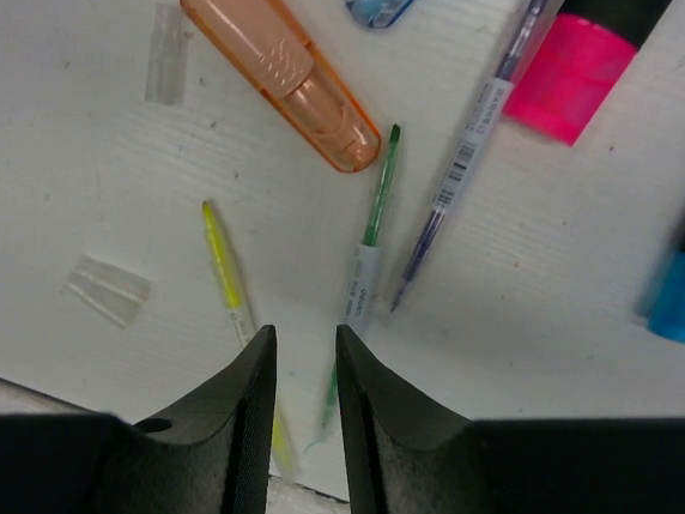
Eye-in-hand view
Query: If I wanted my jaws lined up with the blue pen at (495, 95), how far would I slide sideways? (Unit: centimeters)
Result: right by 6.3 centimeters
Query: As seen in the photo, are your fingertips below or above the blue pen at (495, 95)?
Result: below
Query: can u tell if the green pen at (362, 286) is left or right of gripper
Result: right
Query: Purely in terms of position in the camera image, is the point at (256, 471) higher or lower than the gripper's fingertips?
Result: lower
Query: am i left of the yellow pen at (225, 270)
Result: no
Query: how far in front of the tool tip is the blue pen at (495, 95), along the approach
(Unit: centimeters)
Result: about 6.3 centimeters
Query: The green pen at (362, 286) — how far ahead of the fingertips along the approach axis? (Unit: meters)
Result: about 0.034 meters
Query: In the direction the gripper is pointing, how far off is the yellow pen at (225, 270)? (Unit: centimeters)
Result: about 4.5 centimeters
